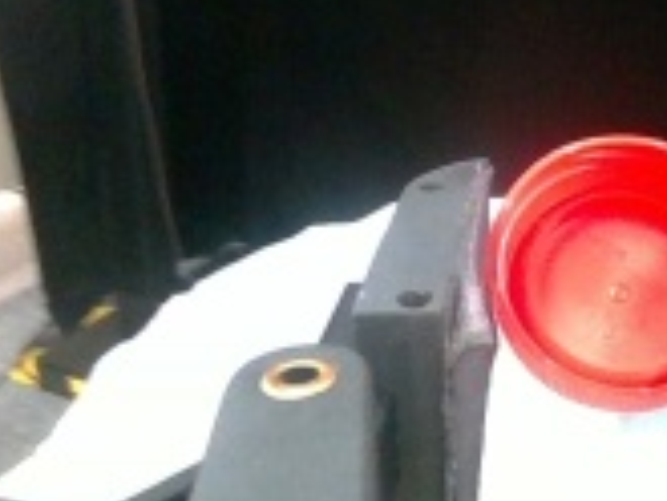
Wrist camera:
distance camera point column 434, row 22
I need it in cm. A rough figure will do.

141 cm

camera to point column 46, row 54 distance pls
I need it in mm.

1554 mm

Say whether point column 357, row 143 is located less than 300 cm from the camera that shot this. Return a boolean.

true

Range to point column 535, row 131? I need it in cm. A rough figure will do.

138 cm

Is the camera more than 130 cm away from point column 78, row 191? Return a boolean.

true

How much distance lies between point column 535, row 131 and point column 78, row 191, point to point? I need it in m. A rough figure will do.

0.84 m

